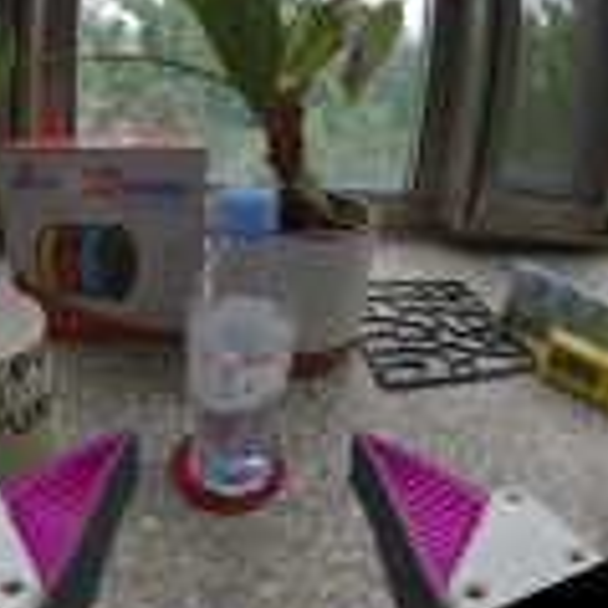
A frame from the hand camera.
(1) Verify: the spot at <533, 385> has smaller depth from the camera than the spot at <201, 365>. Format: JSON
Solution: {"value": false}
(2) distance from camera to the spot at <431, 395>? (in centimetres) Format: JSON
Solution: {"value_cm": 45.1}
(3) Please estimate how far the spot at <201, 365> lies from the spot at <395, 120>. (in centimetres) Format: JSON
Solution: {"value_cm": 70.5}
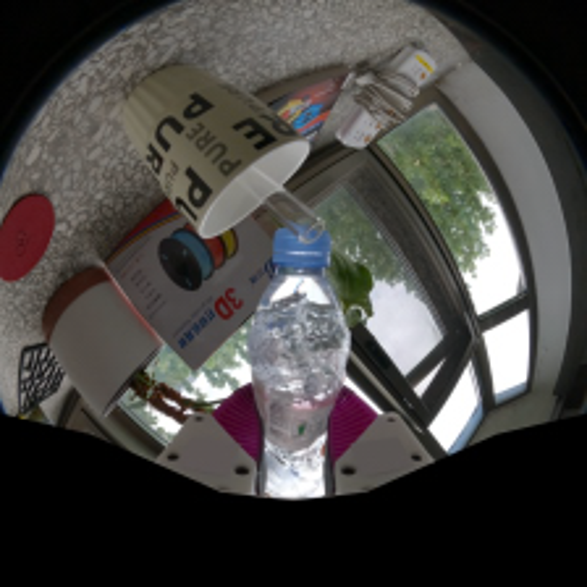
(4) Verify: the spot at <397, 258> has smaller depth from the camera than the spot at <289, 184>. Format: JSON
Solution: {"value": false}
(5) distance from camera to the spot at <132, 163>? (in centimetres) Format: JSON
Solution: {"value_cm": 15.2}
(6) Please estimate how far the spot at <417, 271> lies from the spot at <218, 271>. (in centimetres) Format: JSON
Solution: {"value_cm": 81.1}
